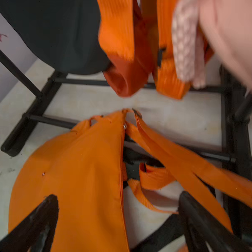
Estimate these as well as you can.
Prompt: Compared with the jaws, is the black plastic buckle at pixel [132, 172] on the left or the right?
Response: Right.

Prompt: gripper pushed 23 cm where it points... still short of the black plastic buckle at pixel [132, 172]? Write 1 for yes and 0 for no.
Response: 0

